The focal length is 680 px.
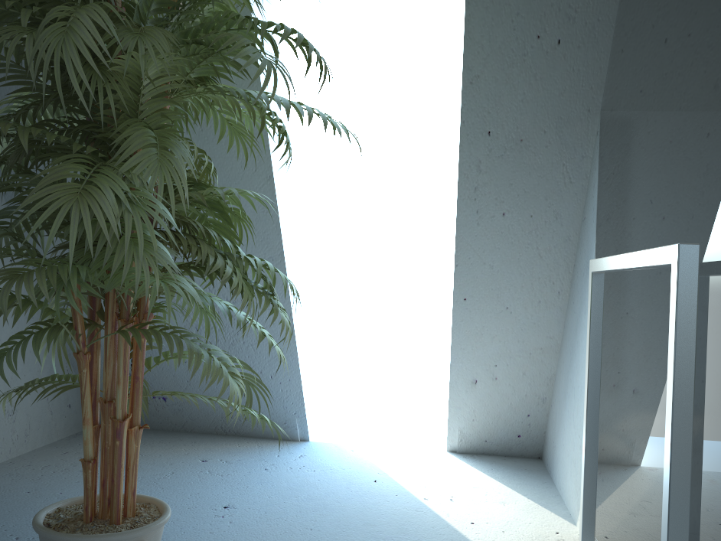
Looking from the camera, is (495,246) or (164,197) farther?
(495,246)

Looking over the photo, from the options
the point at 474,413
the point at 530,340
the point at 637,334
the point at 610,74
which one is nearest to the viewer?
the point at 637,334

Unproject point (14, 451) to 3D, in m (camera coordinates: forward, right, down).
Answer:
(2.81, -1.44, 0.76)

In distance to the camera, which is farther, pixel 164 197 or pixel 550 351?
pixel 550 351

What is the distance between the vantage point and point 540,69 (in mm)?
2127

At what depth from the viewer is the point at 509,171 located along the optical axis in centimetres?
234

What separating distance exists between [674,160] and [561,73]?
81 centimetres

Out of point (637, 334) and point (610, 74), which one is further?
point (610, 74)

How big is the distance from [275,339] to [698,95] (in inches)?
79.9

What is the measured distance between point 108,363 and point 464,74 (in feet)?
4.58

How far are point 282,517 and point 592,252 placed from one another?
1.33 m

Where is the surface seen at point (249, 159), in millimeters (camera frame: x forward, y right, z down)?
(2446, -399, -399)

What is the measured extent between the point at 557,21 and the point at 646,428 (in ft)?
3.97

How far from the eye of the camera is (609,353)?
1916mm

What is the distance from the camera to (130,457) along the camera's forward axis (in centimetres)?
148

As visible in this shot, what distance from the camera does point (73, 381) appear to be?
5.02 ft

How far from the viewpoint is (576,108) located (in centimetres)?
219

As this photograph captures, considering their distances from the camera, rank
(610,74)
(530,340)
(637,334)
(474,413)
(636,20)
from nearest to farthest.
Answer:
(637,334)
(636,20)
(610,74)
(530,340)
(474,413)

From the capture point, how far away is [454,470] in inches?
114

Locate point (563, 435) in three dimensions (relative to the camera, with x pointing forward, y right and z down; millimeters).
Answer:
(2597, 777, 632)

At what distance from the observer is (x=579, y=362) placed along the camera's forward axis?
7.68ft

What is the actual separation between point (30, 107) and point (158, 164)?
432 mm

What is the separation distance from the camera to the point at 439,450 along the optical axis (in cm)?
323
